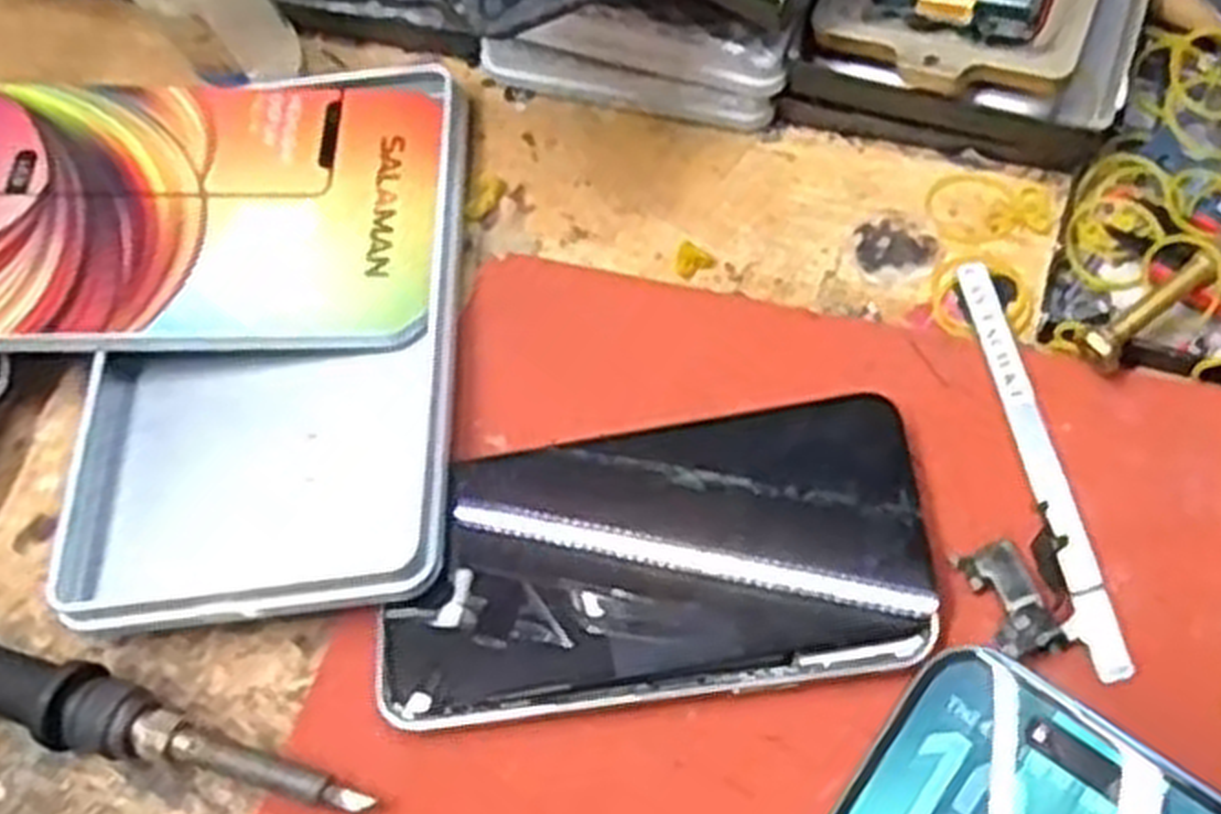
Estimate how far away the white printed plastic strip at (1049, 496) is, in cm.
35.9
